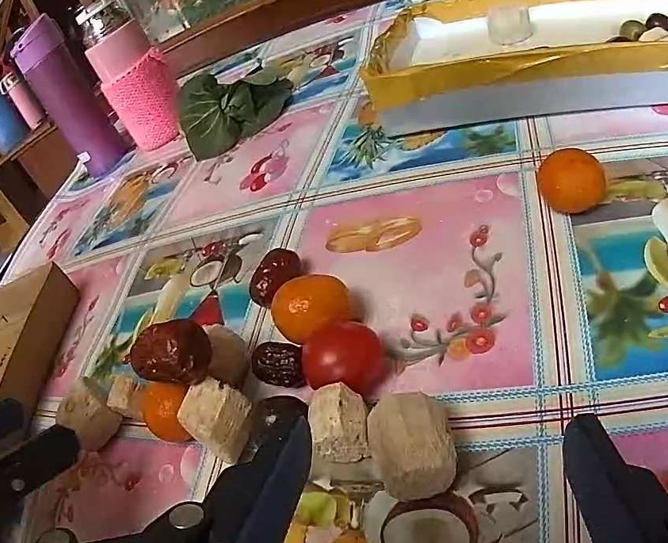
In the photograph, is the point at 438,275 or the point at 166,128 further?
the point at 166,128

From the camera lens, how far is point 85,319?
13.38 inches

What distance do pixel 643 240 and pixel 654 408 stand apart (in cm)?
8.2

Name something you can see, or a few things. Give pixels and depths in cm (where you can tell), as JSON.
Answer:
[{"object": "small clear cup", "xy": [510, 24]}, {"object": "lone orange", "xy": [571, 179], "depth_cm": 19.3}, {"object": "tray", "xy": [585, 78], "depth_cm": 23.7}]

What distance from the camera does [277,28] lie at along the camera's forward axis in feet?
4.083

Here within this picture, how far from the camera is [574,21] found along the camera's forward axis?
0.342 metres

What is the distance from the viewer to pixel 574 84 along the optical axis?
243 millimetres

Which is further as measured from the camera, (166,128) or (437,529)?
(166,128)

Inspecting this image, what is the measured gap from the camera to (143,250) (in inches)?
14.20

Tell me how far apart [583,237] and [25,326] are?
0.365 m

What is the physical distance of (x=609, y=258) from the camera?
182mm

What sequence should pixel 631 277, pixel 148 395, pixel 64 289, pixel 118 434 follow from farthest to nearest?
pixel 64 289 → pixel 118 434 → pixel 148 395 → pixel 631 277

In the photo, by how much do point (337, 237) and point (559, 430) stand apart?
15.9cm

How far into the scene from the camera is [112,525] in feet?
0.653

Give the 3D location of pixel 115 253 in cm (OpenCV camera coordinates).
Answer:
(-18.7, -1.6, 38.3)

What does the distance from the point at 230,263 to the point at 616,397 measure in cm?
22.4

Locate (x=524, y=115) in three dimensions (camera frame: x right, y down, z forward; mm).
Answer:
(113, -98, 272)

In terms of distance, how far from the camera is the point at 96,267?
0.385 m
